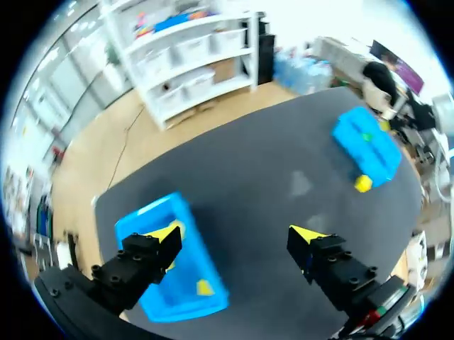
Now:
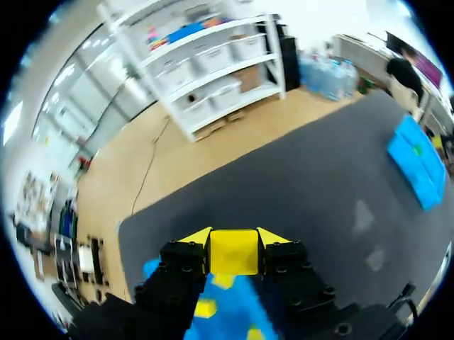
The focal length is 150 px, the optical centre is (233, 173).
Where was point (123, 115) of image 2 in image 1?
[98, 102]
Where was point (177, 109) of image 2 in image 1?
[152, 97]
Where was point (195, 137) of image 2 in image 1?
[166, 125]
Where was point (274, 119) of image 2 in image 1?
[242, 110]
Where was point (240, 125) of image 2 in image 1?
[209, 115]
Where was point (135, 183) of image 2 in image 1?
[108, 169]
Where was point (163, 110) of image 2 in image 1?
[138, 98]
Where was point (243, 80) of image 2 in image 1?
[217, 71]
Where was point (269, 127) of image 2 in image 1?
[237, 118]
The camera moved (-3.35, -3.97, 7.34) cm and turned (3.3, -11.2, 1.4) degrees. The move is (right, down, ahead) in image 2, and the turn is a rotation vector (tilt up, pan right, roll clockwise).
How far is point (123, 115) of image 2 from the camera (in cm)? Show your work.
In image 1: (98, 102)
Lens distortion: too large to triangulate
Depth ≈ 233.4 cm
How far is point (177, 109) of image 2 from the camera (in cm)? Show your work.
In image 1: (152, 97)
Lens distortion: too large to triangulate
Depth ≈ 119.8 cm
